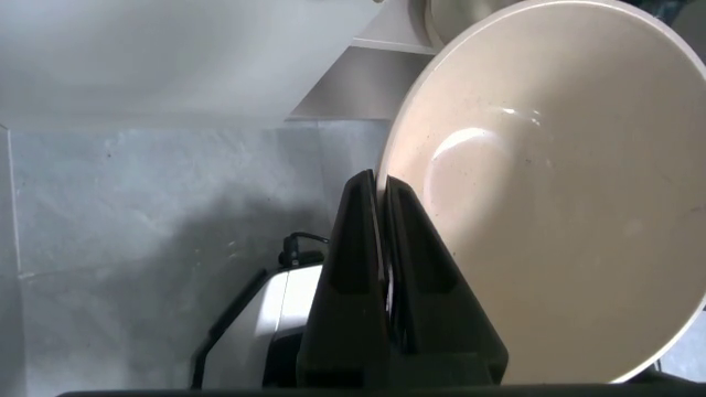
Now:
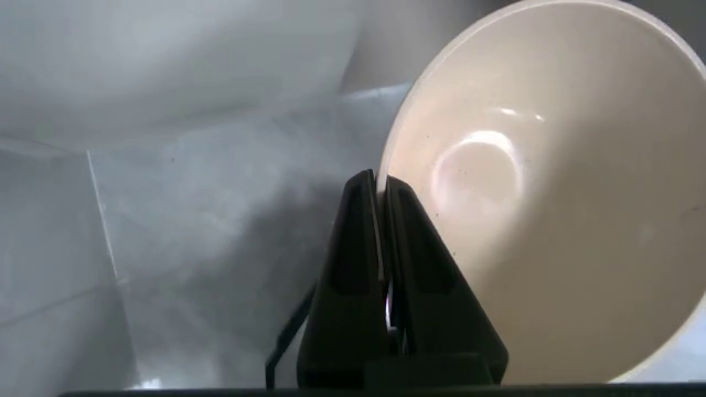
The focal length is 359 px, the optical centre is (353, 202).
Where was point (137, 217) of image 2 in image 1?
[57, 208]
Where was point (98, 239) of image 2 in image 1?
[7, 226]
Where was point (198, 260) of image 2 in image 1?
[120, 259]
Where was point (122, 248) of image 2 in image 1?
[33, 239]
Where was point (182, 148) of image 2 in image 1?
[121, 144]
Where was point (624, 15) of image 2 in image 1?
moved
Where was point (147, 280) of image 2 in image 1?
[57, 276]
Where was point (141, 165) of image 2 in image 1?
[72, 155]
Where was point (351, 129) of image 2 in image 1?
[289, 152]
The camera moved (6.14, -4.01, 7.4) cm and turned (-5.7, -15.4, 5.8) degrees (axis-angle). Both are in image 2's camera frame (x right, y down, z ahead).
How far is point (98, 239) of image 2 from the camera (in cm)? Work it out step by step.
In image 1: (7, 226)
Lens distortion: too large to triangulate
Depth by eye ≈ 60.2 cm
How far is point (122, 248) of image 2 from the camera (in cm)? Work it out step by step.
In image 1: (33, 239)
Lens distortion: too large to triangulate
Depth by eye ≈ 63.3 cm
